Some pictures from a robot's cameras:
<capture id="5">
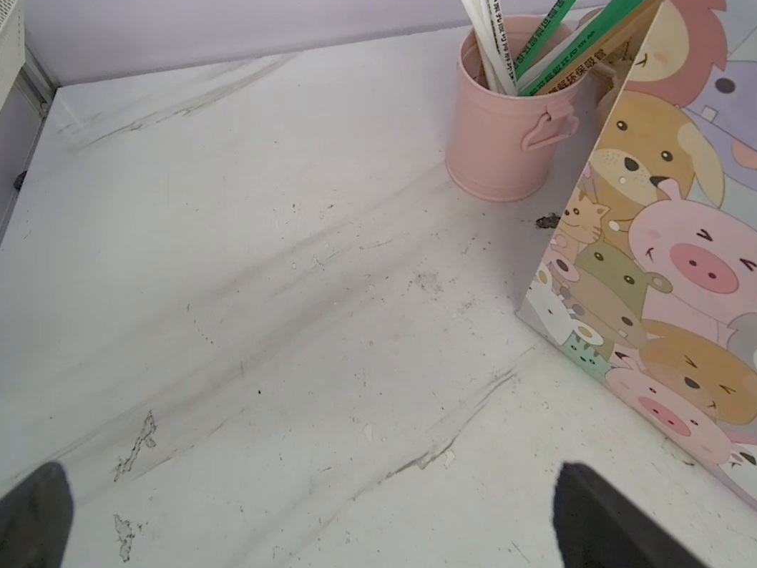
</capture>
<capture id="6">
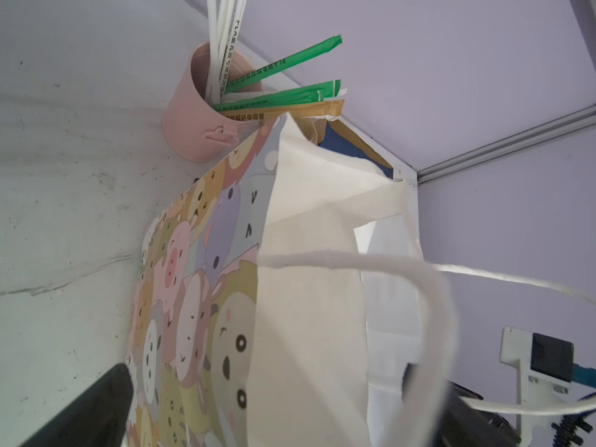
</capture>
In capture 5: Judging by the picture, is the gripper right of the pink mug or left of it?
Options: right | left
left
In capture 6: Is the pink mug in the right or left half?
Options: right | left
left
